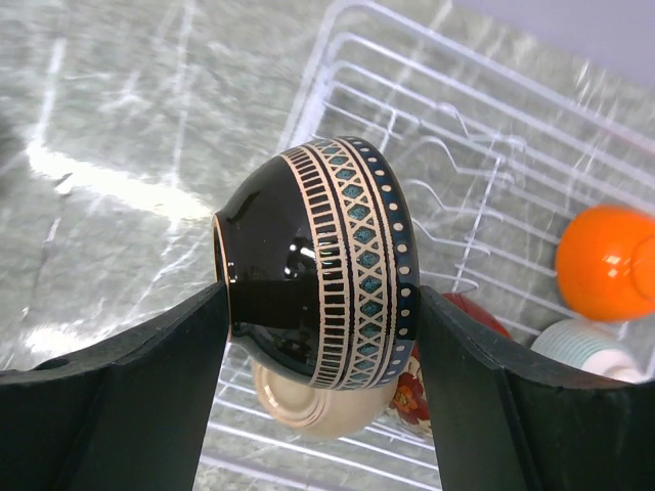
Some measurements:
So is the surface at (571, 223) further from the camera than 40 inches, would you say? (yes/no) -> no
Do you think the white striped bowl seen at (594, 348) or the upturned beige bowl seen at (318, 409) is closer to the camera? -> upturned beige bowl
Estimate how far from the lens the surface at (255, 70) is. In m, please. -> 0.361
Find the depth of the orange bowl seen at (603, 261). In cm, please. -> 35.7
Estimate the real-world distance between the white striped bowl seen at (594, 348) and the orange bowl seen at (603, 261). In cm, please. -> 7.7
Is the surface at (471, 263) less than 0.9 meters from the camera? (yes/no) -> yes
